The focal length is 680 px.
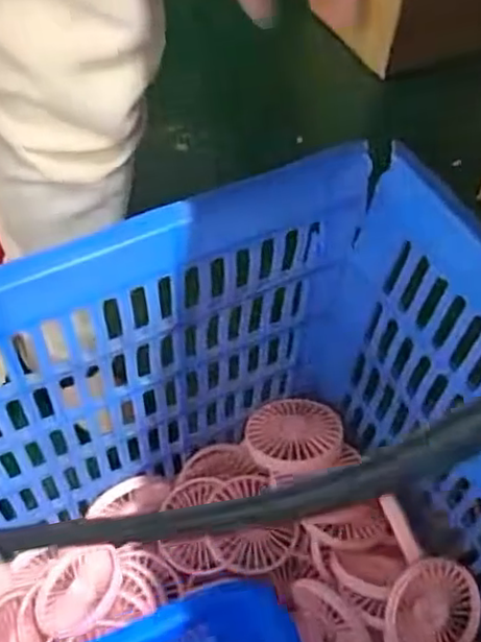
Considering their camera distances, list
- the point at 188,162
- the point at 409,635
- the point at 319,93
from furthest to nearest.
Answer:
the point at 319,93
the point at 188,162
the point at 409,635

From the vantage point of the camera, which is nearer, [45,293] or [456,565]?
[45,293]

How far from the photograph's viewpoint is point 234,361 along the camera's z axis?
21.94 inches

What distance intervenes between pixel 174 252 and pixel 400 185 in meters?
0.16

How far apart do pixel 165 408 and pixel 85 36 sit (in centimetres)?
27.4

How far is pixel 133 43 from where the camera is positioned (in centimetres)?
47.8

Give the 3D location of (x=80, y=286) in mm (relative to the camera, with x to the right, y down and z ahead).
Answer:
(-95, -18, 409)

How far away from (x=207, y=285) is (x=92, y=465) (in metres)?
0.20

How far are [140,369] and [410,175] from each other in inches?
9.04

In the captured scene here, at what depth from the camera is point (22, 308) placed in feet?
1.29

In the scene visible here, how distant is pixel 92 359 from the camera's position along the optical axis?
0.46m

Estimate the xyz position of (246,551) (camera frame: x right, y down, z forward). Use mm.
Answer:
(6, 208, 583)

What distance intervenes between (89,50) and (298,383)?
0.32 meters

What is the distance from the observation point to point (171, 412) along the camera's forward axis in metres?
0.57

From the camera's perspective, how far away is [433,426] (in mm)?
492

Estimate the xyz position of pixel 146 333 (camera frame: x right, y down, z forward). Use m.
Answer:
(-0.064, 0.011, 0.463)

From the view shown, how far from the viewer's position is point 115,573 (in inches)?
22.19

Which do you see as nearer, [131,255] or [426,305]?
[131,255]

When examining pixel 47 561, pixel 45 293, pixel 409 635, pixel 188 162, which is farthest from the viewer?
pixel 188 162

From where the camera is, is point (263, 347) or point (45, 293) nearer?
point (45, 293)

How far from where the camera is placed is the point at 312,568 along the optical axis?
1.955ft

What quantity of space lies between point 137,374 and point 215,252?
0.12m

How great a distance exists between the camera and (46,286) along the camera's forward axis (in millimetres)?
397
